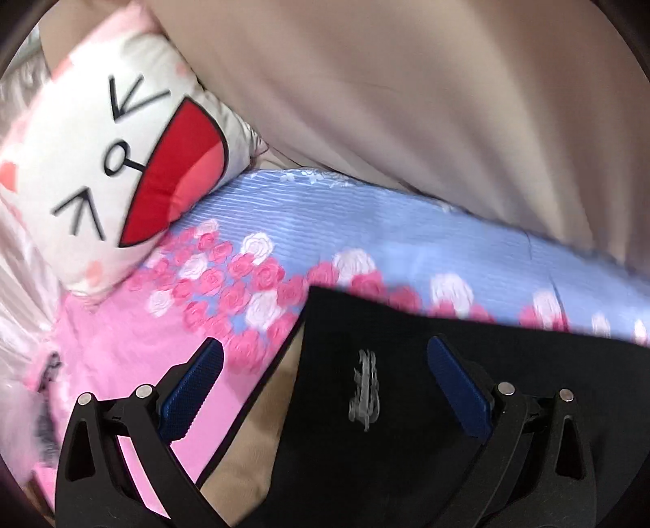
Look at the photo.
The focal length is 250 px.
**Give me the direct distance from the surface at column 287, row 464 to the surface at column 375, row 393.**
Best guess: 7.6 centimetres.

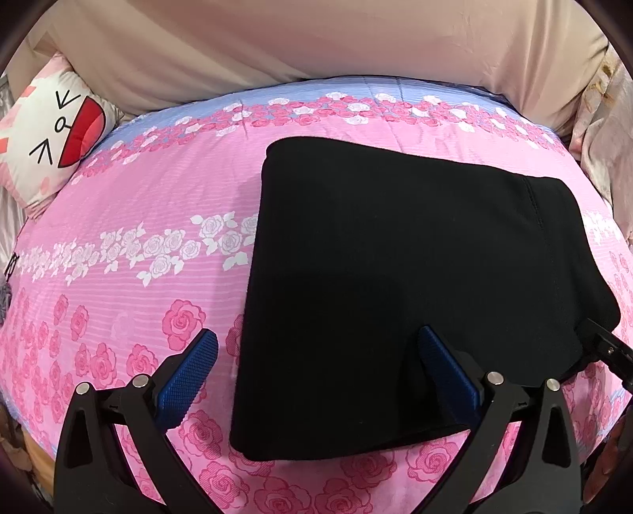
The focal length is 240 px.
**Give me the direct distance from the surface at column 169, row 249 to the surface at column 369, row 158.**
Best guess: 18.1 centimetres.

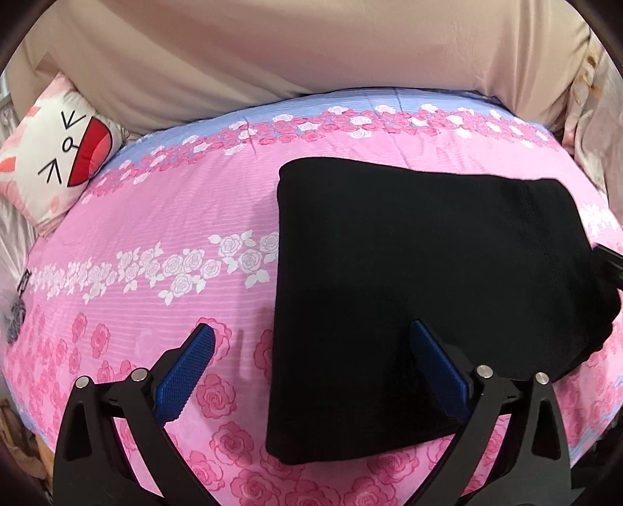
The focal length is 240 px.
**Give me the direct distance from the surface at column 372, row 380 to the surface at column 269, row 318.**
Best guess: 9.2 centimetres.

